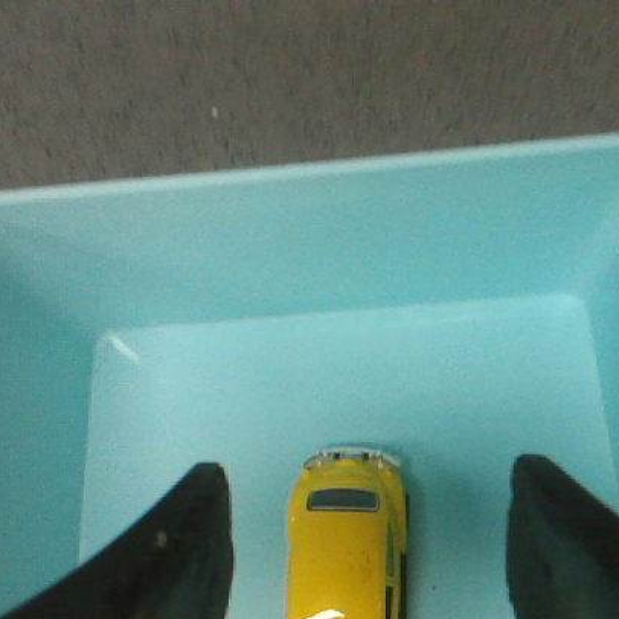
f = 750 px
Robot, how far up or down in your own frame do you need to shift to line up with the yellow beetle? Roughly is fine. down 10 cm
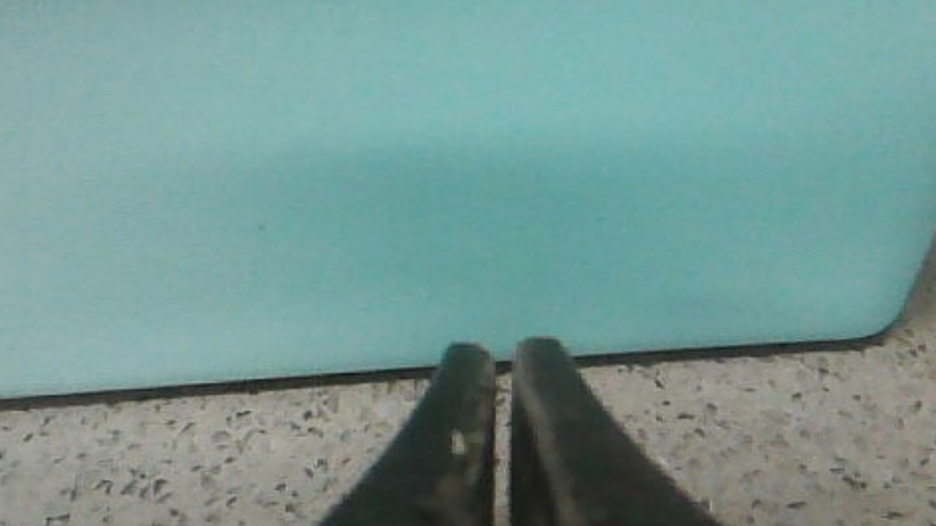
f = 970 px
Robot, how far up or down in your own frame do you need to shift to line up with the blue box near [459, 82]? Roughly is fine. up 4 cm
